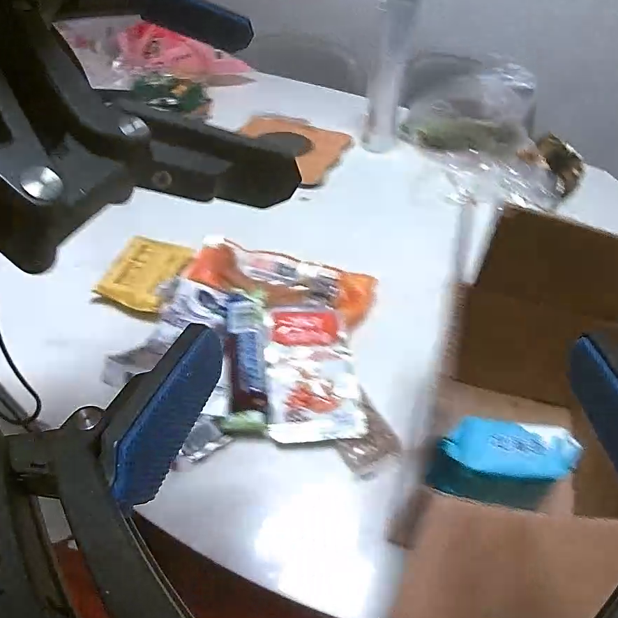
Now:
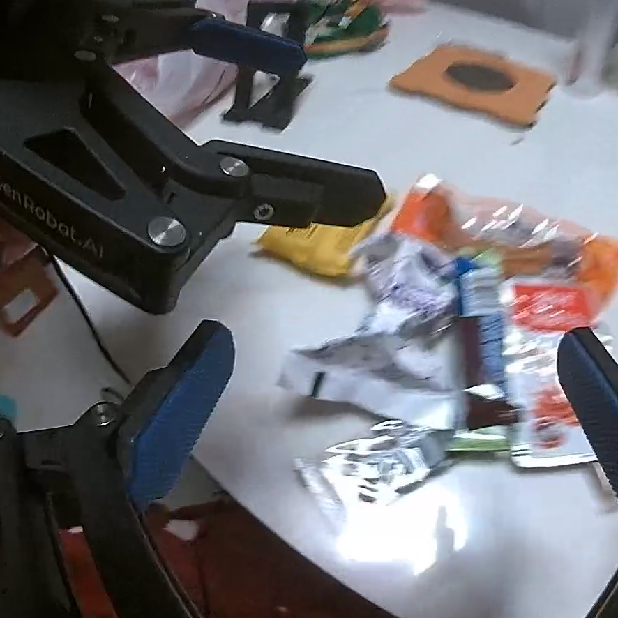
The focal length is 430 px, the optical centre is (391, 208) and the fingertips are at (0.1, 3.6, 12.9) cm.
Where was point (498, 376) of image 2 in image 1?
[254, 375]
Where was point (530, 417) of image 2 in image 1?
[282, 405]
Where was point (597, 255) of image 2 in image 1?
[349, 288]
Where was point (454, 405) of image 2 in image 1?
[226, 398]
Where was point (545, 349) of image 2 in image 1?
[298, 357]
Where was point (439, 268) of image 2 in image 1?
[215, 301]
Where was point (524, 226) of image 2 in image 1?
[293, 268]
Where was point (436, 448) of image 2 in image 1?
[216, 429]
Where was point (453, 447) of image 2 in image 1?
[224, 427]
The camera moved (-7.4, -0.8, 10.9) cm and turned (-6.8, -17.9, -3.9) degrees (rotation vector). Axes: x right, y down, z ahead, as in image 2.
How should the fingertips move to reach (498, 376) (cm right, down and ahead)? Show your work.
In image 1: (254, 375)
Lens distortion: too large to triangulate
Estimated depth ≈ 21.9 cm
Right of the camera ≈ 5.9 cm
Down from the camera ≈ 9.3 cm
Offset = (right, down, depth) − fingertips = (5.9, 9.3, 21.9) − (0.1, 3.6, 12.9) = (5.8, 5.7, 9.0) cm
Between the fingers? no
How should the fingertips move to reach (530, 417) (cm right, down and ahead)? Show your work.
In image 1: (282, 405)
Lens distortion: too large to triangulate
Estimated depth ≈ 21.3 cm
Right of the camera ≈ 7.8 cm
Down from the camera ≈ 11.8 cm
Offset = (right, down, depth) − fingertips = (7.8, 11.8, 21.3) − (0.1, 3.6, 12.9) = (7.7, 8.2, 8.4) cm
Between the fingers? no
